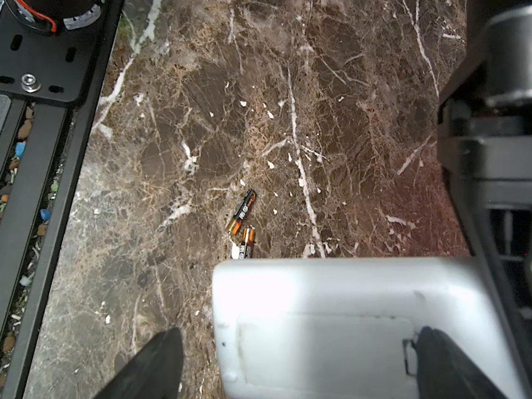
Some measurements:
> How far ahead along the tool axis is the battery cover located at x=326, y=345 from the TCP?
approx. 0.7 centimetres
> Exercise: find the lateral displacement from the fingertips to the battery cover located at x=326, y=345.
1.1 centimetres to the right
